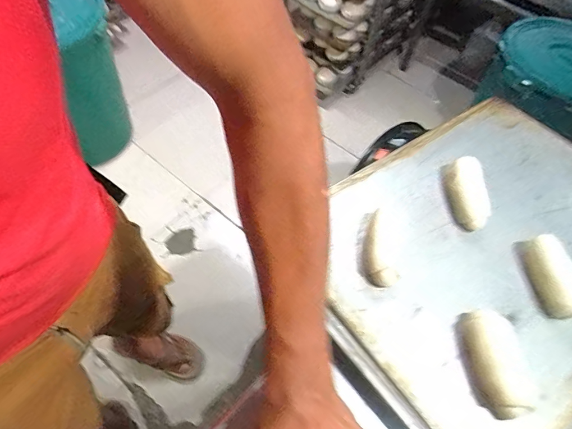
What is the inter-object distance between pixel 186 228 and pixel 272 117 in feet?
3.821

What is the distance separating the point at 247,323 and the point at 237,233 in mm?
325

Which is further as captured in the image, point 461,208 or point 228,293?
point 228,293

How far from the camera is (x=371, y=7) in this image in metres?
1.449

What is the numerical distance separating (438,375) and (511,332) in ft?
0.279

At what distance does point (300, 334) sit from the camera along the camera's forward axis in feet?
0.946

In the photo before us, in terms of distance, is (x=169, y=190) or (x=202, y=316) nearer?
(x=202, y=316)

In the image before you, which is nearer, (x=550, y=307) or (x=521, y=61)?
(x=550, y=307)

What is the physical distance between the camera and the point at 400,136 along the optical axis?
0.936 meters

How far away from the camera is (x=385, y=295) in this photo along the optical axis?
0.402 metres

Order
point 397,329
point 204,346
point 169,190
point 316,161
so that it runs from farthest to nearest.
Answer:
1. point 169,190
2. point 204,346
3. point 397,329
4. point 316,161

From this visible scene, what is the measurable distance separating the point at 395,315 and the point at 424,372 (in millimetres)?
58

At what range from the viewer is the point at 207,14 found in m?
0.201

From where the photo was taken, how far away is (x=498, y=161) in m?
0.530

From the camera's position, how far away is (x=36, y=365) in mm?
446

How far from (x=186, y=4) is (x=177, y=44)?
23 millimetres

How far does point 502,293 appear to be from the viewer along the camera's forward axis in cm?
41.0

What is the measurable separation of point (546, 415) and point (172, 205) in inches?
49.54

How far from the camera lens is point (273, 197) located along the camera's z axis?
0.271m

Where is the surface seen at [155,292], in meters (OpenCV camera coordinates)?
(-0.229, 0.137, 0.666)

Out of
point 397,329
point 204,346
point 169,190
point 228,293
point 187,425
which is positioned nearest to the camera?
point 397,329

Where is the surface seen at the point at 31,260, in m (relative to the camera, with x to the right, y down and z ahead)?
(-0.195, 0.036, 0.292)

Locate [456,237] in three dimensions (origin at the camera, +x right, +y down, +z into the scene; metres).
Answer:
(0.201, 0.027, 0.450)
